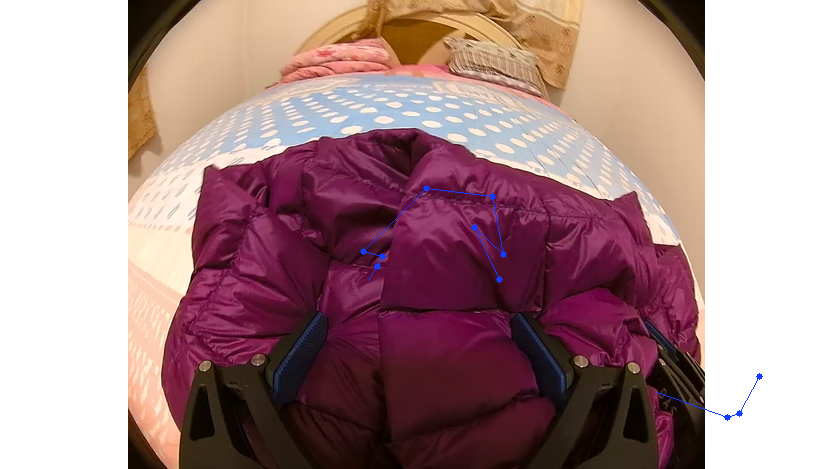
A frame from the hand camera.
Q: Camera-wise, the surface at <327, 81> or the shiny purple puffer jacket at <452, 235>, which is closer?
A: shiny purple puffer jacket at <452, 235>
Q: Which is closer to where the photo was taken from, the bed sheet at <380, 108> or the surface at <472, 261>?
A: surface at <472, 261>
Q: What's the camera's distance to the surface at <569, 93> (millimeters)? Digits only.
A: 1056
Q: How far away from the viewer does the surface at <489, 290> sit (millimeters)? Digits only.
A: 97
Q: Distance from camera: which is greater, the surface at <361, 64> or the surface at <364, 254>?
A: surface at <361, 64>
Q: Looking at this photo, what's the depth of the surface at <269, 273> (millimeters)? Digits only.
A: 92
